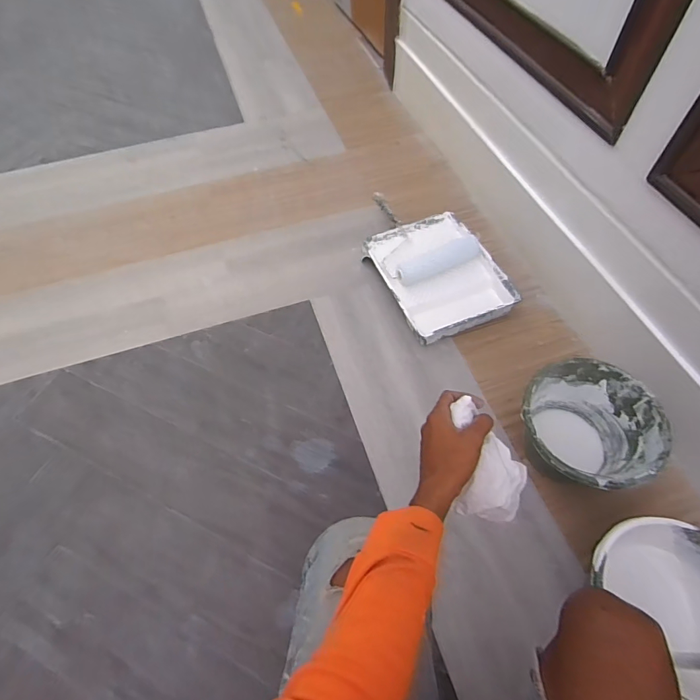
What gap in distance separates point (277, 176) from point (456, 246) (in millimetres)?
705

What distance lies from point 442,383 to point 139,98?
5.871ft

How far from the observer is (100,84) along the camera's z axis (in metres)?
1.826

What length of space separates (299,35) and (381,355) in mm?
1927

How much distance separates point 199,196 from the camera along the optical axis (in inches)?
55.27

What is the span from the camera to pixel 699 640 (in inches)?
27.28

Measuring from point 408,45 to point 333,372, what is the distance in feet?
3.925

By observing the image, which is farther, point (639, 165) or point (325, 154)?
point (325, 154)

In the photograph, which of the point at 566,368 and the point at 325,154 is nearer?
the point at 566,368

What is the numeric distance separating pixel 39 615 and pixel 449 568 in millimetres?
764

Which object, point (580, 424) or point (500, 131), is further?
point (500, 131)

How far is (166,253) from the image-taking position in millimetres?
1295

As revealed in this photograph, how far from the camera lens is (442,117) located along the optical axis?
1.349 m

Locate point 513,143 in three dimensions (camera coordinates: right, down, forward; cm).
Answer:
(43.2, -54.5, 111.1)

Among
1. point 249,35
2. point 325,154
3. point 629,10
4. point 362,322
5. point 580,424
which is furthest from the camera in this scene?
point 249,35

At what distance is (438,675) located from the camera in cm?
71.3

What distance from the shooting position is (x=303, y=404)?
99.4cm

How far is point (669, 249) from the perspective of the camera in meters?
0.775

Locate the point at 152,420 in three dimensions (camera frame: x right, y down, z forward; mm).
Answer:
(-482, 171, 1025)

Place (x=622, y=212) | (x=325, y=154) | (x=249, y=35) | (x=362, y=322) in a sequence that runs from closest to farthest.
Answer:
1. (x=622, y=212)
2. (x=362, y=322)
3. (x=325, y=154)
4. (x=249, y=35)

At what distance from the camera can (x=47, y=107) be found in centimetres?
171.4

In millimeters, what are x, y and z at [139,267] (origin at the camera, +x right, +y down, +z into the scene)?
(-625, -243, 1246)

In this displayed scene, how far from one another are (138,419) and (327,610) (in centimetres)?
77.8
